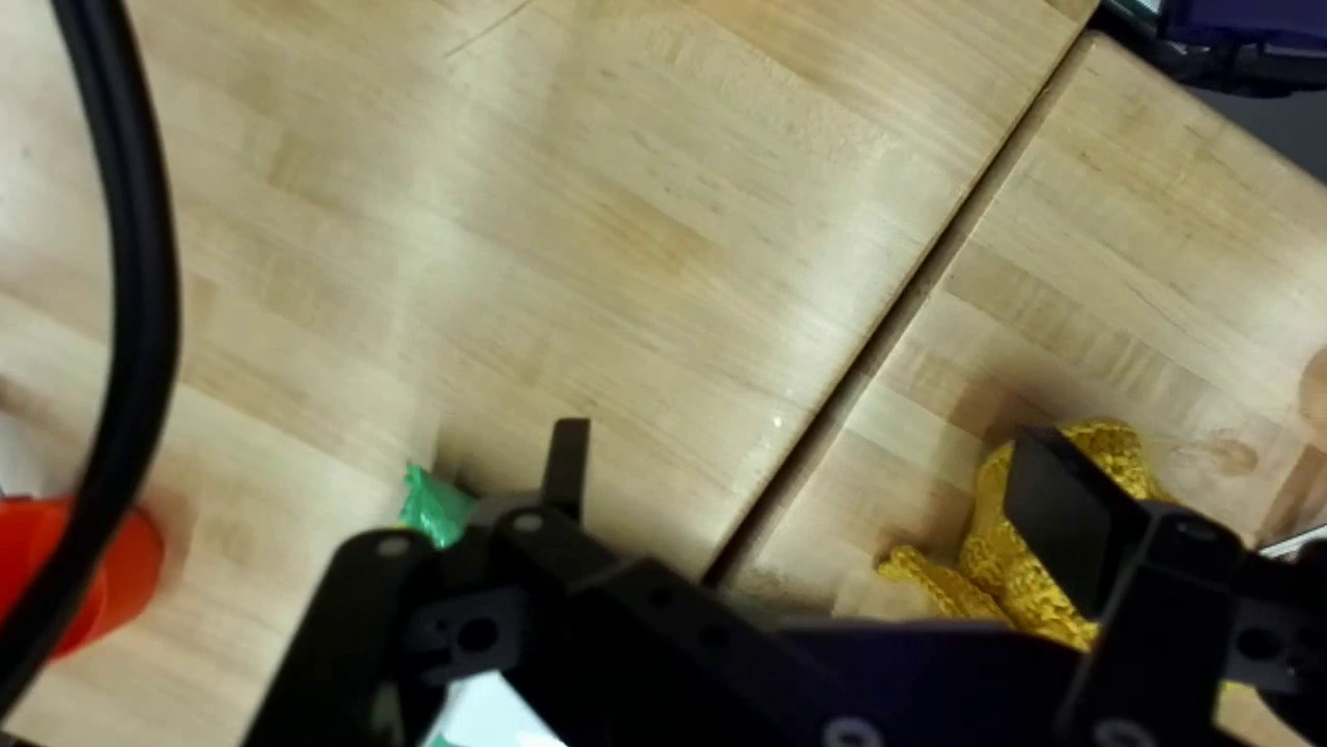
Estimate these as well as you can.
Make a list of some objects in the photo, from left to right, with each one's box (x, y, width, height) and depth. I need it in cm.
red plastic cup: [0, 498, 164, 160]; 35.1 cm
green plastic bag: [398, 465, 77, 84]; 33.3 cm

